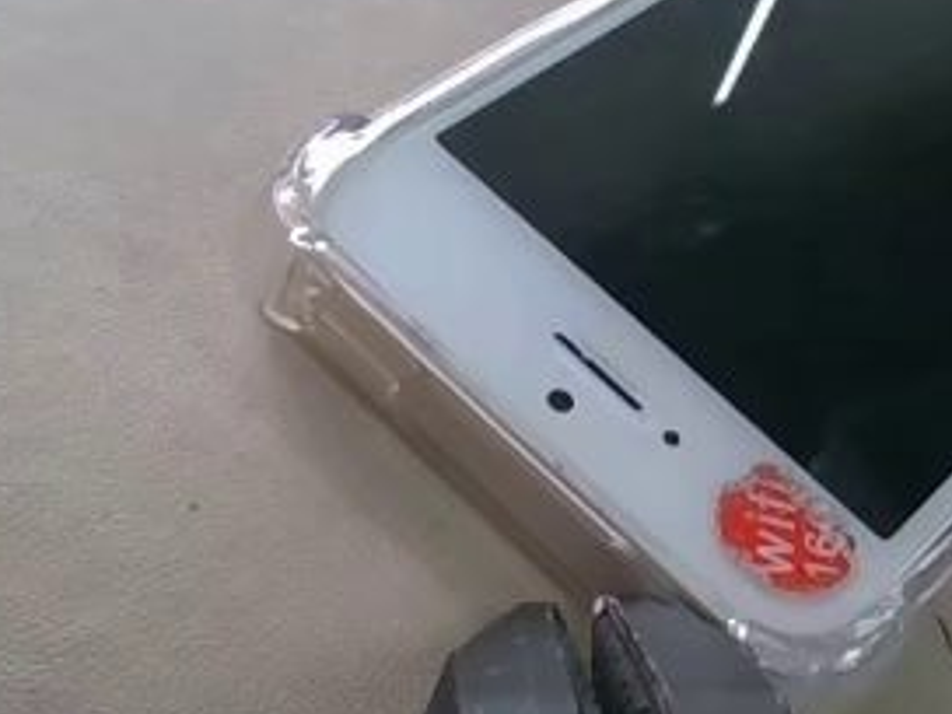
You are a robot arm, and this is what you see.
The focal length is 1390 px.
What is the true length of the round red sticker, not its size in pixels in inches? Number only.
0.5
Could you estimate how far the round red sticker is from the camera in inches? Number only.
4.3
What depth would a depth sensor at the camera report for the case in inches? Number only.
4.3
